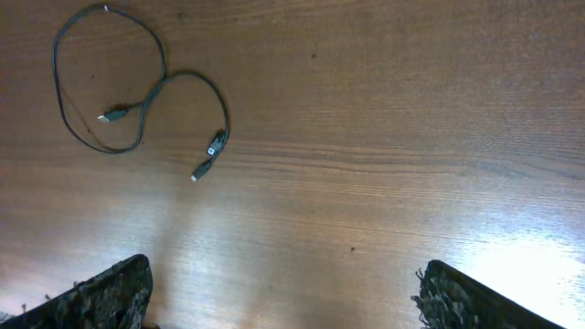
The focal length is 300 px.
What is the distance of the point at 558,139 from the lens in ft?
0.88

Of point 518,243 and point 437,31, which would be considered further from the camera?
point 518,243

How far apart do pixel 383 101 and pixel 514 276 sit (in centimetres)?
23.3

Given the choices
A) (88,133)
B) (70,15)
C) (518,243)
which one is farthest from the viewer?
(88,133)

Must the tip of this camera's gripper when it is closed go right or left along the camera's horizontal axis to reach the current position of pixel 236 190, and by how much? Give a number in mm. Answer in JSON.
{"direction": "left", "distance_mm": 72}

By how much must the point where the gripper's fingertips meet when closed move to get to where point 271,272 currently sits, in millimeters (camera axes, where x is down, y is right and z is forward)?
(118, -25, 322)

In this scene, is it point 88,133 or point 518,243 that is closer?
point 518,243

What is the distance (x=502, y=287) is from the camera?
32.0 cm

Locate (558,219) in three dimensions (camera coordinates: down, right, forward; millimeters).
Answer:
(54, 262, 286)

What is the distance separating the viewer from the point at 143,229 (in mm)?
480

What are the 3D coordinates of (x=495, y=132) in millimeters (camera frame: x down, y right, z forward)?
(-30, 199, 285)

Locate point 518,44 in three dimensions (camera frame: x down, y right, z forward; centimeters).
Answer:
(-10.7, 20.4, 26.2)

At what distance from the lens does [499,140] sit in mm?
285

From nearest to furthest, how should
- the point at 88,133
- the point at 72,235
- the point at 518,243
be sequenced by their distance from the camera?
the point at 518,243
the point at 88,133
the point at 72,235

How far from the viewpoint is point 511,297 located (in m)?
0.32

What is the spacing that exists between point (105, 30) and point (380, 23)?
36.3cm

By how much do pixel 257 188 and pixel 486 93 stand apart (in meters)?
0.27

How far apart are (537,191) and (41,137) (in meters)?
0.70

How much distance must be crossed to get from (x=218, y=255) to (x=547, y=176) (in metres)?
0.41

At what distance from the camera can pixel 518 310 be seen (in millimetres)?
63

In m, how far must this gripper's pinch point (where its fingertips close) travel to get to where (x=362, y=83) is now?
0.26

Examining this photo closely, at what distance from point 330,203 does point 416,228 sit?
10.0cm

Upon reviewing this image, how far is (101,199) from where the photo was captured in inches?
19.46

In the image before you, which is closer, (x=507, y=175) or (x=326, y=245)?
(x=507, y=175)

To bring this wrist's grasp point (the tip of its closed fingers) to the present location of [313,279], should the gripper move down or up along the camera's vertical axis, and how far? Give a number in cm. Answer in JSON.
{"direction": "down", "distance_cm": 12.0}

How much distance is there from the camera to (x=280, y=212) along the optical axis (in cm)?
38.7

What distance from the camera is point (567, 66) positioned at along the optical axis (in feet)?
0.84
